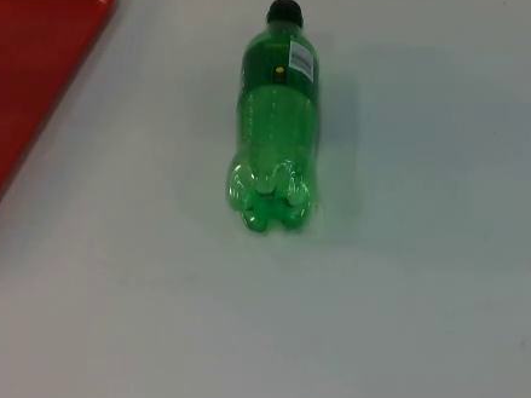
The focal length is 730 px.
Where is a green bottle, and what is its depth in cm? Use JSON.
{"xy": [270, 180], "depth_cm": 48.9}
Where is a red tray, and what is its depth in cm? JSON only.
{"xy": [39, 7], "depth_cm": 71.4}
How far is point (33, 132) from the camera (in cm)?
59.2
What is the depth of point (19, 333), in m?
0.472
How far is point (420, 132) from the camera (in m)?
0.587
